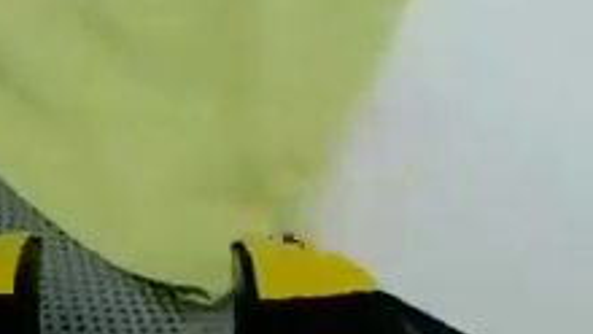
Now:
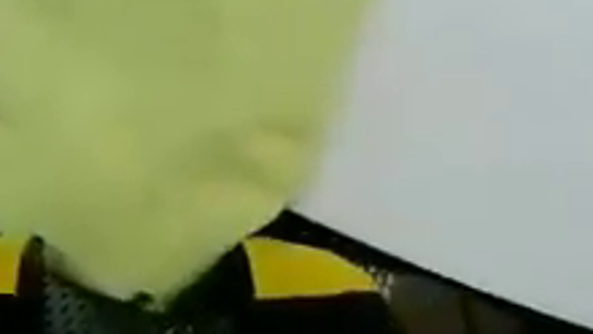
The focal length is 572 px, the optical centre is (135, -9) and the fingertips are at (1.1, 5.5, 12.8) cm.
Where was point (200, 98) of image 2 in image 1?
[233, 139]
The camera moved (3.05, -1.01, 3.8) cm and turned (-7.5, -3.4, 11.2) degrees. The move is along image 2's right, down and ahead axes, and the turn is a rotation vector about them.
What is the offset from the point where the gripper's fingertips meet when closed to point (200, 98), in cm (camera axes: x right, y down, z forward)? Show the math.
Match in image 1: (233, 139)
Lens distortion: small
Without the rotation = (233, 139) rotated by (7.5, 3.4, -11.2) degrees = (285, 38)
Parallax in x = 285 - 200 = 85 px
Pixels from centre = 285 - 135 = 150 px
Depth = (focal length * move right - pixels from centre * move ahead) / parallax = (572 * 3.05 - 150 * 3.8) / 85 = (1744.6 - 570) / 85 = 1174.6 / 85 = 13.8 cm
Right of the camera = (x - centre x) * depth / focal length = (200 - 135) * 13.8 / 572 = 1.6 cm
Down from the camera = (y - centre y) * depth / focal length = (98 - (-9)) * 13.8 / 572 = 2.6 cm
Offset = (right, down, depth) - fingertips = (1.6, 2.6, 13.8) - (1.1, 5.5, 12.8) = (0.5, -2.9, 1.0) cm
Would the fingertips close on that exact spot? no
